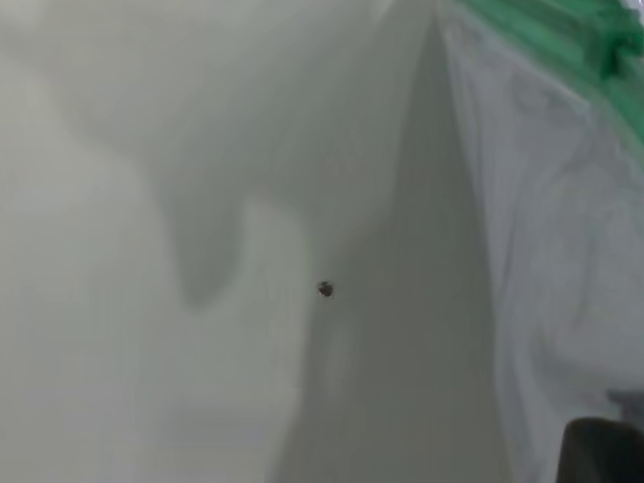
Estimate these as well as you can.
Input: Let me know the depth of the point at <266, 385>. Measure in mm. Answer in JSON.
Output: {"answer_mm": 273}
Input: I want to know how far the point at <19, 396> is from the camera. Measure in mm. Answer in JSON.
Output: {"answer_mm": 258}
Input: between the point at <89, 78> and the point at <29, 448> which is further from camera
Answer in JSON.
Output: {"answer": "point at <89, 78>"}
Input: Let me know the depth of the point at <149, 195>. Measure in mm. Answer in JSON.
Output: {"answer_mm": 288}
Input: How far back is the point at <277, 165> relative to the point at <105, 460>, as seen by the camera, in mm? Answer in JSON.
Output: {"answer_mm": 44}
